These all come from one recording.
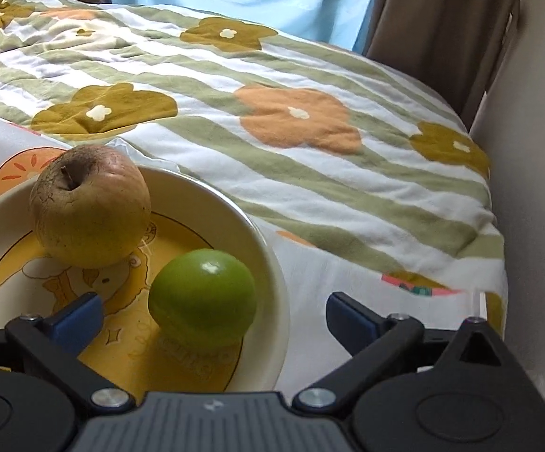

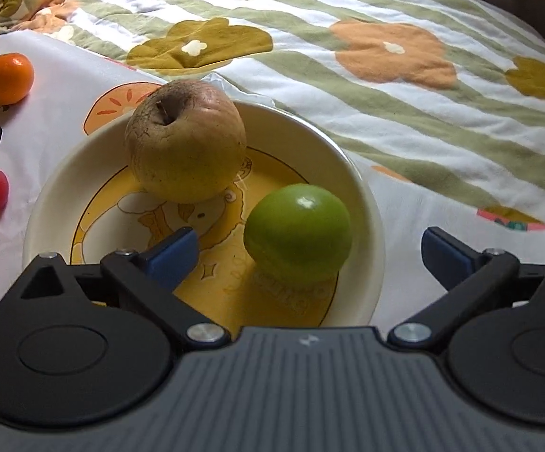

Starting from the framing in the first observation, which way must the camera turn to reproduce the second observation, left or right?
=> left
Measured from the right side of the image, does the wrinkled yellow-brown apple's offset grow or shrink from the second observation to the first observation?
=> grow
